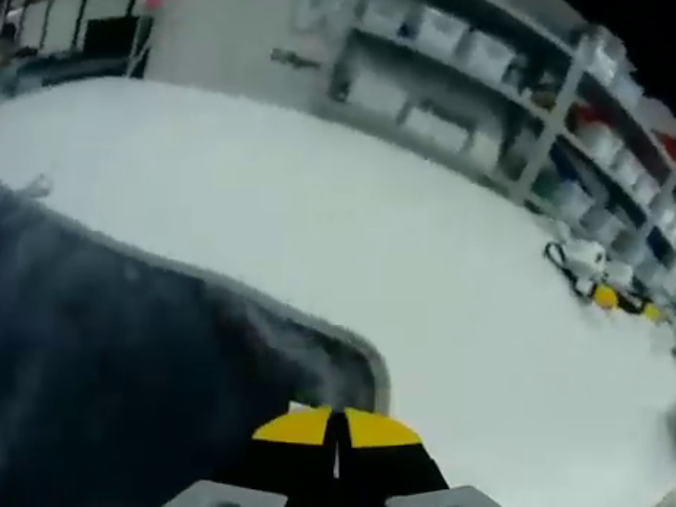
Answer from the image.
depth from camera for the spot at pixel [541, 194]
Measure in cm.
Roughly 230.1 cm.

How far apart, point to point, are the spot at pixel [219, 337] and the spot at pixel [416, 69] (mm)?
Roughly 2571 mm.

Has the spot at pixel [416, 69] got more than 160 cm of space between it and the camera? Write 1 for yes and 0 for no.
1

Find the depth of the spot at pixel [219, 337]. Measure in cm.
Roughly 16.1 cm.

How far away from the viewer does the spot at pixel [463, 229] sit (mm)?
Roughly 460 mm.

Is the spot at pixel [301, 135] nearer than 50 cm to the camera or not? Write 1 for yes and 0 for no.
0

